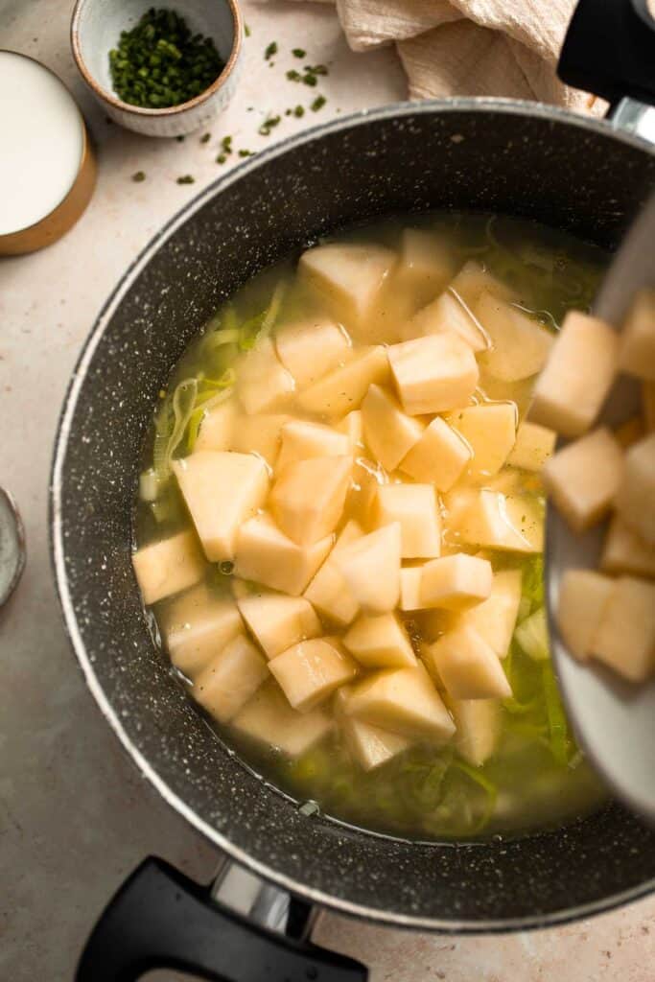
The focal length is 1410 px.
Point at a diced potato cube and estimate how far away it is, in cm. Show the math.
Pixel: (575, 375)
Opposite edges: (556, 432), (596, 317)
Size in the image = √((596 - 556)² + (432 - 317)²) = 122 px
Actual size ≈ 3.2 cm
Distance from the camera = focal length × actual size / size in the image = 1410 × 3.2 / 122 = 37.0 cm
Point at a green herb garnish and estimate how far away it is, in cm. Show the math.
Pixel: (162, 62)
Opposite edges: (110, 69), (218, 54)
Size in the image = √((218 - 110)² + (69 - 54)²) = 109 px
Actual size ≈ 4.2 cm
Distance from the camera = focal length × actual size / size in the image = 1410 × 4.2 / 109 = 54.3 cm
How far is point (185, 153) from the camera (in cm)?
54.2
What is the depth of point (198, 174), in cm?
54.1
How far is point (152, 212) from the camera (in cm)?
53.9
